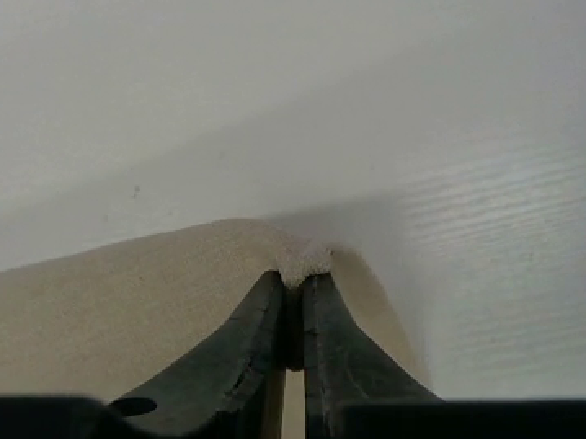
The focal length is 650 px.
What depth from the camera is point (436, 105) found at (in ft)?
0.943

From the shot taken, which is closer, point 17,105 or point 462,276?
point 462,276

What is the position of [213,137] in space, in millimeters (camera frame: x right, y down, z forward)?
(-37, -38, 300)

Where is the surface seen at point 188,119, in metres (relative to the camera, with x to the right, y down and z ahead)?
(-0.048, -0.046, 0.302)

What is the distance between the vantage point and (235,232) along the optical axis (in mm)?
291

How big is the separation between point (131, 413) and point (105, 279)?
0.757ft

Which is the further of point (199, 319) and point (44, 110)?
point (44, 110)

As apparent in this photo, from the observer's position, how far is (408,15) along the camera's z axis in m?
0.291

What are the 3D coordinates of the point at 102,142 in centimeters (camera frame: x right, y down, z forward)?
(-9.0, -3.6, 30.6)

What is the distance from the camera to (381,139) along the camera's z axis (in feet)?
0.951

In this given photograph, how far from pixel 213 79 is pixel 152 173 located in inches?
2.06

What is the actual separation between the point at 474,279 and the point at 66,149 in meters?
0.198

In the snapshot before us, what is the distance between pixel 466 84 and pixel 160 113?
0.141 meters

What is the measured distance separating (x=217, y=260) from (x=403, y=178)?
9.0 centimetres

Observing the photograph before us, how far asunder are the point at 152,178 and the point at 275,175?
0.189ft

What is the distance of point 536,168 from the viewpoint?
0.921 feet

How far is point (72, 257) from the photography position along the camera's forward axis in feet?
0.995

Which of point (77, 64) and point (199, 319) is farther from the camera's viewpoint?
point (77, 64)

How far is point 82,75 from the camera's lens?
0.309 m

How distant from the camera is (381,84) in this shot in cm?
29.1

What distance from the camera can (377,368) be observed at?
0.089 meters
